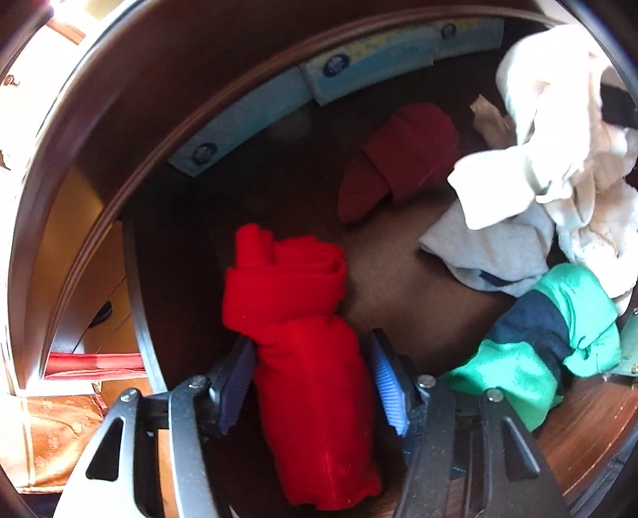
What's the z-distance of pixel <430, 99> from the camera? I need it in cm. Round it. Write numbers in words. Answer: Fourteen centimetres.
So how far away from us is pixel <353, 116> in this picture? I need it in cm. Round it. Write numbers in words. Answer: Sixteen centimetres.
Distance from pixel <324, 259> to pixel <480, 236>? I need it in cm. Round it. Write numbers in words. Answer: Eight centimetres.
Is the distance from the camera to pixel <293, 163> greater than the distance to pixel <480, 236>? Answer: Yes.
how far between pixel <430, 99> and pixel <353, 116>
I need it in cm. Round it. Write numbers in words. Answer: Seven centimetres.
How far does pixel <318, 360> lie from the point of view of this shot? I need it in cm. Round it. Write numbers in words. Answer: Ten centimetres.
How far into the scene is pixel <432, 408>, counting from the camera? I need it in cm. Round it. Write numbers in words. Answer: Six centimetres.
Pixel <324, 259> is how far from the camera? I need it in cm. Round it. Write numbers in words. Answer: Eleven centimetres.
